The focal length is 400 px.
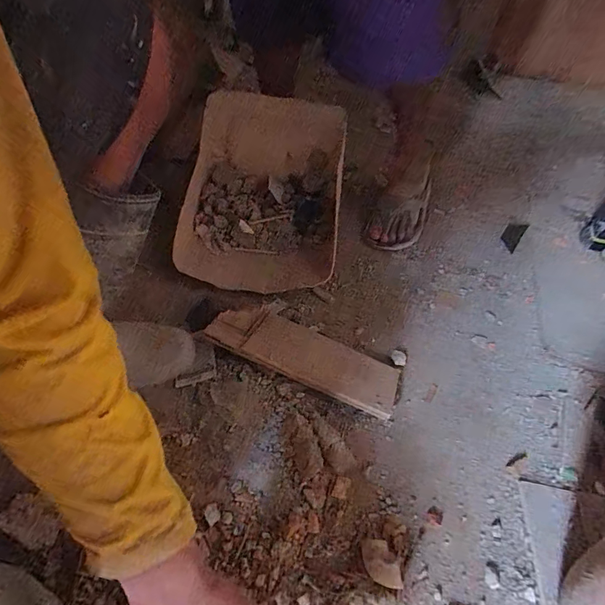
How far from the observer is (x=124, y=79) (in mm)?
342

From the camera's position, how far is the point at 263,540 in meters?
0.426

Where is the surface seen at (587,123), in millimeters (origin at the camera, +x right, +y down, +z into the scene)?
(808, -507, 1131)

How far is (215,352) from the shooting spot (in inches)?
22.74

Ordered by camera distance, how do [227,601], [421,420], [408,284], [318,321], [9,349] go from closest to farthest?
1. [9,349]
2. [227,601]
3. [421,420]
4. [318,321]
5. [408,284]

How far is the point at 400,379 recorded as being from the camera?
59.5cm

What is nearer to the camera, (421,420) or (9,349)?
(9,349)

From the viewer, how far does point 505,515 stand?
48.0 cm

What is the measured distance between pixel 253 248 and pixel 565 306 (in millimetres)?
603

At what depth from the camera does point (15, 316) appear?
0.788 ft

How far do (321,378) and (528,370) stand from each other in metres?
0.344

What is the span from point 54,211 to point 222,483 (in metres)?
0.364

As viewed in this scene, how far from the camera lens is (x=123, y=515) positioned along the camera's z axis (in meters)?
0.269

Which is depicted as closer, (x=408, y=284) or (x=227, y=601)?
(x=227, y=601)

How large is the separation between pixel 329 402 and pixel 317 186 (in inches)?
18.81

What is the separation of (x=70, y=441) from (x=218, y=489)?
24.7cm

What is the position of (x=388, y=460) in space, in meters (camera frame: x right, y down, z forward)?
(0.110, 0.204, 0.514)

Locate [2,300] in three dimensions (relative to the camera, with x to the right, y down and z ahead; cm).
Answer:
(-17.4, -0.1, 23.1)

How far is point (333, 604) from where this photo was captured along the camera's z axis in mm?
405

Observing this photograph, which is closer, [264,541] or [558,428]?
[264,541]

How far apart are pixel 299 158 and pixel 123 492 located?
715 millimetres

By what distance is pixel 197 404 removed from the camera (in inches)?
21.38

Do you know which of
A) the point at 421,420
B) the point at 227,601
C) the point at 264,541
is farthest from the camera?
the point at 421,420
